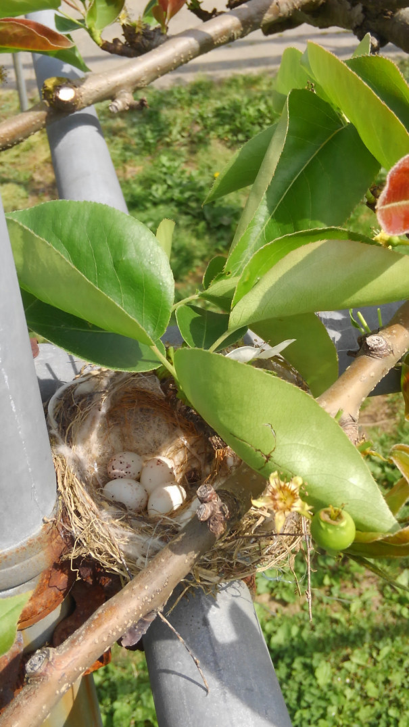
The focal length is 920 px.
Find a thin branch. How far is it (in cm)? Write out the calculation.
Position in the image: (186, 649)
Edge pixels: (159, 611), (209, 690)
Span in the image = sqrt((209 - 159)^2 + (690 - 611)^2) = 93 px
Real span ≈ 3.5 cm
Depth = focal length * real span / span in the image = 920 * 3.5 / 93 = 34.6 cm
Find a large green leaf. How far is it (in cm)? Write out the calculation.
Position in the image: (283, 433)
Edge pixels: (176, 352), (397, 525)
Span in the image = sqrt((397 - 176)^2 + (525 - 352)^2) = 281 px
Real span ≈ 8.7 cm
Depth = focal length * real span / span in the image = 920 * 8.7 / 281 = 28.5 cm
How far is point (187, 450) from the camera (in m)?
0.466
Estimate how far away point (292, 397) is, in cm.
28.2
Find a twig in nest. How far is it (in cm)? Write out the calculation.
Position in the image: (308, 568)
Edge pixels: (303, 515), (310, 622)
Span in the image = sqrt((310 - 303)^2 + (622 - 515)^2) = 107 px
Real span ≈ 3.8 cm
Depth = focal length * real span / span in the image = 920 * 3.8 / 107 = 32.7 cm
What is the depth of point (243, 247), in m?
0.331
